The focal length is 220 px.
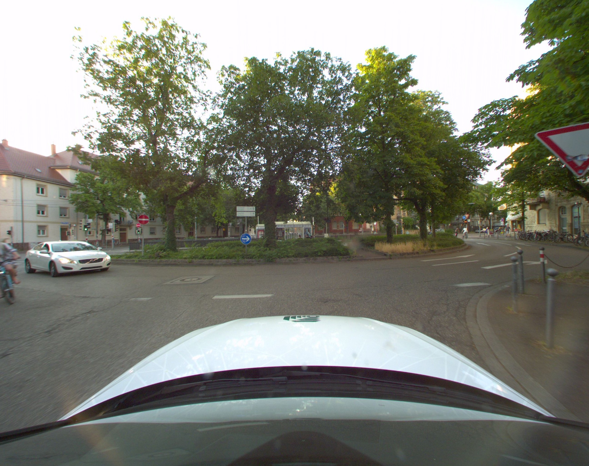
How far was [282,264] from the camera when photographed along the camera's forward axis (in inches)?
437

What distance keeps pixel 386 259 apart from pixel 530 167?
16.7 m

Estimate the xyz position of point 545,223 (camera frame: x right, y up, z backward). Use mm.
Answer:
(31453, 1044, -28016)

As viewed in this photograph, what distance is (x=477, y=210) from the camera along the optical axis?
69.2m

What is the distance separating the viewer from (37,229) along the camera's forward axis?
32038mm

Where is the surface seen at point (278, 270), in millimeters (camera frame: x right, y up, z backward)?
(-849, -1586, -9173)

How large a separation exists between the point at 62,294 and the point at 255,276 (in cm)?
528

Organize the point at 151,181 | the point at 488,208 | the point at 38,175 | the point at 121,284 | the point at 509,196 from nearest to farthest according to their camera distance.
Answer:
1. the point at 121,284
2. the point at 151,181
3. the point at 509,196
4. the point at 38,175
5. the point at 488,208

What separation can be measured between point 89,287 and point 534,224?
4440 cm

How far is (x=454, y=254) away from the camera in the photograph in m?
13.7

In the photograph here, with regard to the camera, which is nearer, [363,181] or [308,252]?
[308,252]

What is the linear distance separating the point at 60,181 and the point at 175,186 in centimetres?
3992

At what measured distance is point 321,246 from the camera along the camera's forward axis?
39.0 feet

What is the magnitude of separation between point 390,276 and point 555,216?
1344 inches

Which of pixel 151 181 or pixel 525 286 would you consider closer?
pixel 525 286

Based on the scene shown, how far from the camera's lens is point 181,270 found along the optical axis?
9.98 metres

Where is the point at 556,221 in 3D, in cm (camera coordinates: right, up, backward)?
(3098, 116, -2651)

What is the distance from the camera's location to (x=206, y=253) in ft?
39.2

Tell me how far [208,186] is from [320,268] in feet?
33.2

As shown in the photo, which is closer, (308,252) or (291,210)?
(308,252)

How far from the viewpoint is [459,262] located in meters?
9.93

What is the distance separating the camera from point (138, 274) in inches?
352

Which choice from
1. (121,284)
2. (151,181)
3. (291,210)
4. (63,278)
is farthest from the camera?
(291,210)
